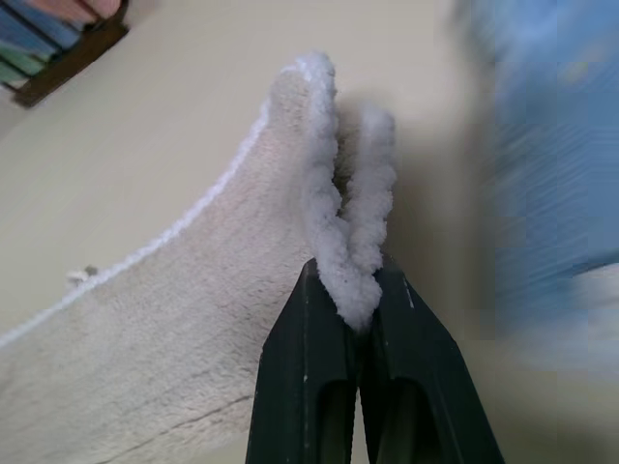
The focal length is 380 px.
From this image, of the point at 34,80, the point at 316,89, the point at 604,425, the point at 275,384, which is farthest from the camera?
the point at 34,80

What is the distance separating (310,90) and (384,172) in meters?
0.045

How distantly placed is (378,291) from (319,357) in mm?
17

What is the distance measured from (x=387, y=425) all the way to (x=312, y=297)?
25 mm

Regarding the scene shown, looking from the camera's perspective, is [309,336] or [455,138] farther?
[455,138]

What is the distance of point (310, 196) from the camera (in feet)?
0.266

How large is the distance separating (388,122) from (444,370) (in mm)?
78

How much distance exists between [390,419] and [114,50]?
0.457 meters

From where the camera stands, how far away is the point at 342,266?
0.071 meters

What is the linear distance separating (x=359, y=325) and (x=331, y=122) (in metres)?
0.062

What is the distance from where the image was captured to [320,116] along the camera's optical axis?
107 mm

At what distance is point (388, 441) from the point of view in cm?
6.5

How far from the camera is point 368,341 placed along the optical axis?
6.7 centimetres

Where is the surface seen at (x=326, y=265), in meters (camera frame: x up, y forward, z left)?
(-0.006, 0.071, -0.004)

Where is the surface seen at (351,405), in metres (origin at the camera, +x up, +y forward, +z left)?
(-0.028, 0.062, -0.008)

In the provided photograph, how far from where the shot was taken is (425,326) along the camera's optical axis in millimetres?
65

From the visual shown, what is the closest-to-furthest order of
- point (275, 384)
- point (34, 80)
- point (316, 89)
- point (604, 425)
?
point (275, 384) → point (604, 425) → point (316, 89) → point (34, 80)

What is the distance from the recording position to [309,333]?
0.063 meters

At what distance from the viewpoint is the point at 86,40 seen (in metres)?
0.415

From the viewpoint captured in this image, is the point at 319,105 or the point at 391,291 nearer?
the point at 391,291

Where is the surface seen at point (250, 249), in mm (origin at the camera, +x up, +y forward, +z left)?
(-6, 122, 17)

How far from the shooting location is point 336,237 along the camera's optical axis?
0.243ft
